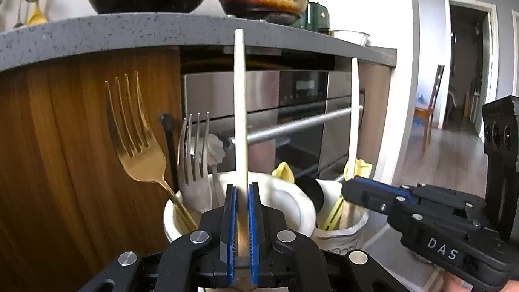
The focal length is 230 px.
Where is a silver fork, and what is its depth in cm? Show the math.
Location: (192, 160)
Endpoints: (177, 163), (207, 162)
Size in the image = √((207 − 177)² + (163 − 162)²) = 30 px
Real size ≈ 1.9 cm
Depth = focal length × real size / size in the image = 230 × 1.9 / 30 = 14.6 cm
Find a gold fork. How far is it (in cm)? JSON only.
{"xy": [140, 153], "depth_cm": 11.4}
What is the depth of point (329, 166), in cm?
69.1
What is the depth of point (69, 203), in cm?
24.6
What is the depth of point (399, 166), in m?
1.11
